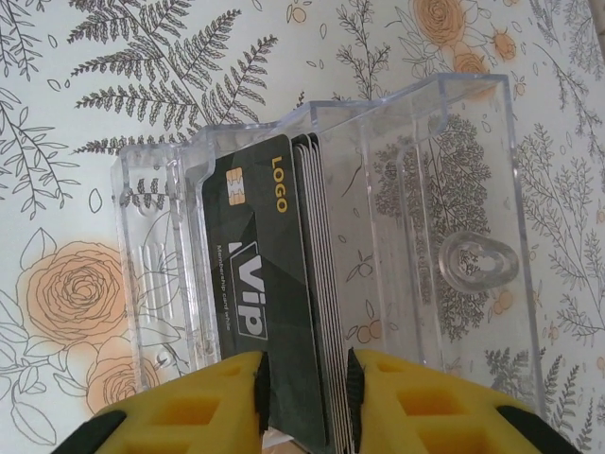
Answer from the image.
**What forward distance along the gripper's pointing direction separates the fingertips from the card holder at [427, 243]?
A) 114 mm B) 32 mm C) 17 mm D) 60 mm**
A

**Should the hand be moved left or right to match up with the card holder?
A) right B) left**
A

